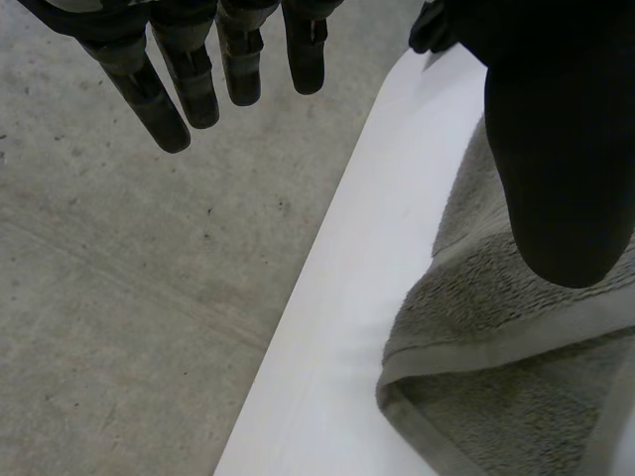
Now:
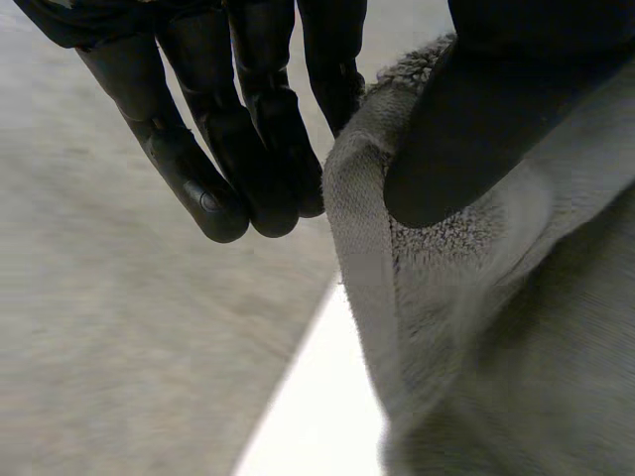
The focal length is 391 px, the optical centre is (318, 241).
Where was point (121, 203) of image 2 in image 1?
[59, 191]
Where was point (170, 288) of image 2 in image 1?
[121, 279]
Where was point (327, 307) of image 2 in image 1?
[299, 287]
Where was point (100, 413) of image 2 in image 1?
[45, 427]
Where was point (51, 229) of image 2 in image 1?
out of view
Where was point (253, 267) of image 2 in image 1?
[214, 252]
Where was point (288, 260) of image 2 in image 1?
[252, 243]
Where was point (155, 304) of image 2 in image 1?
[105, 298]
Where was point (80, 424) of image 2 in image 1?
[20, 444]
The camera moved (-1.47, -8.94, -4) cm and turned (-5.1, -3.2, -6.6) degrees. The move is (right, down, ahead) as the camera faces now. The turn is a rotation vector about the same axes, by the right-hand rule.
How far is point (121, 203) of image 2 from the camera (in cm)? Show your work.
Same point in image 1: (59, 191)
Lens distortion: small
Without the rotation = (59, 191) rotated by (5.1, 3.2, 6.6) degrees = (94, 130)
Disparity in y = 130 - 203 = -73 px
Pixels from centre = 130 - 241 = -111 px
Depth = (focal length * move down - pixels from centre * move ahead) / disparity = (391 * (-8.94) - (-111) * (-4)) / (-73) = (-3495.54 - 444) / (-73) = -3939.54 / (-73) = 54.0 cm
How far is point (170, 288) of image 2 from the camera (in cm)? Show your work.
Same point in image 1: (121, 279)
Lens distortion: small
Without the rotation = (121, 279) rotated by (5.1, 3.2, 6.6) degrees = (147, 223)
Disparity in y = 223 - 288 = -65 px
Pixels from centre = 223 - 241 = -18 px
Depth = (focal length * move down - pixels from centre * move ahead) / disparity = (391 * (-8.94) - (-18) * (-4)) / (-65) = (-3495.54 - 72) / (-65) = -3567.54 / (-65) = 54.9 cm
